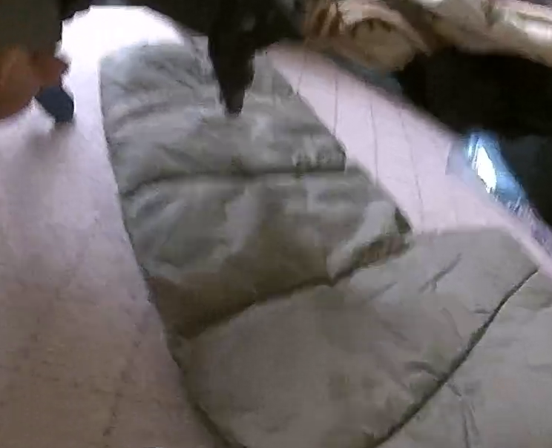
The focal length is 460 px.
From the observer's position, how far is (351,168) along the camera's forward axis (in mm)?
278

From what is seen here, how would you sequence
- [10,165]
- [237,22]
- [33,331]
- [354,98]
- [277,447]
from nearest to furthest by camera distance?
[277,447] < [33,331] < [237,22] < [10,165] < [354,98]

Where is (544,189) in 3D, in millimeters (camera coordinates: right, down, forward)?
(258, -45, 392)

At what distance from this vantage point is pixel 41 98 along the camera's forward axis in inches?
8.04

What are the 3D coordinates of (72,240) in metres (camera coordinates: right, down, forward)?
(-0.080, 0.003, 0.167)

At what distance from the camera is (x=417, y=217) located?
0.303 meters

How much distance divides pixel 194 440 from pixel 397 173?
262 mm

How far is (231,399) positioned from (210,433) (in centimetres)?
1.7

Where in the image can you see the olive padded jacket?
(412, 412)

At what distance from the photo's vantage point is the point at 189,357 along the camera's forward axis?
141 mm

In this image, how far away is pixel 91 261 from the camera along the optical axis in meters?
0.164

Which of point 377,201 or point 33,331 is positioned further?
point 377,201

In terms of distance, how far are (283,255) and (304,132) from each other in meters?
0.124

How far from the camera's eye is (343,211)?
0.229 m

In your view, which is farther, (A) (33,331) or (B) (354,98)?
(B) (354,98)

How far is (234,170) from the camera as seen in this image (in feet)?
0.719

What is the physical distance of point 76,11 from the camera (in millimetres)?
122

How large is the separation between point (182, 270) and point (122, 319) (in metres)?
0.027
